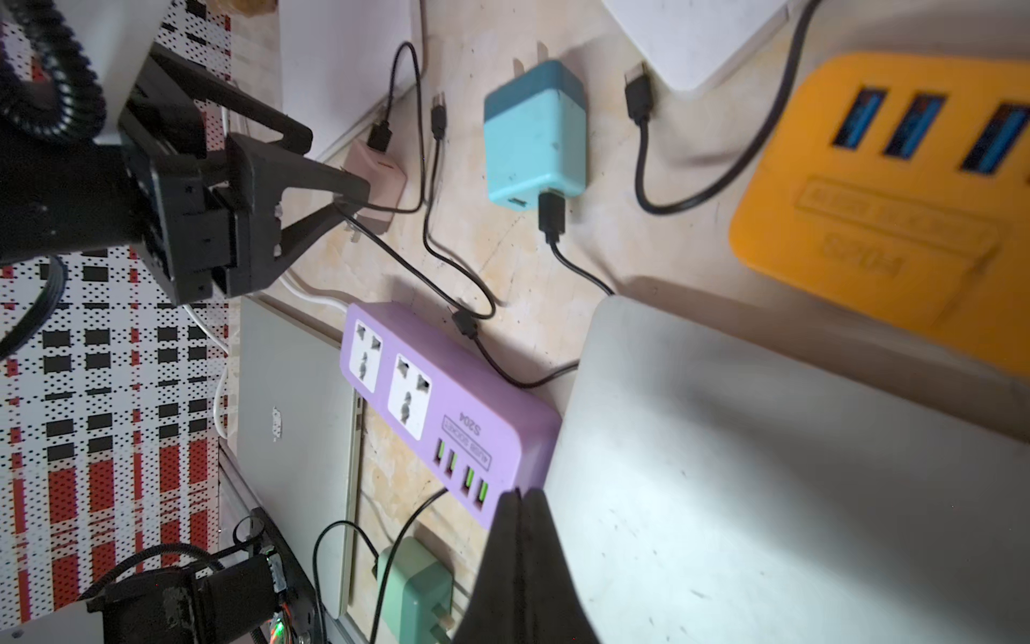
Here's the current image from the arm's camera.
I'd like the distance from the camera to the purple power strip near (445, 411). Answer in metres. Tell me briefly.
Answer:
Maybe 0.176 m.
I'd like the distance from the camera to the orange power strip near (892, 212). Answer in metres. Tell me briefly.
Answer:
Maybe 0.080 m.
Please compute the straight-line distance between the orange power strip near (892, 212) and the purple power strip near (445, 411). Answer in metres. Tell me briefly.
Answer:
Best guess: 0.166 m.
Measured side to side, is the purple power strip near (445, 411) larger than 0.04 m?
Answer:
Yep
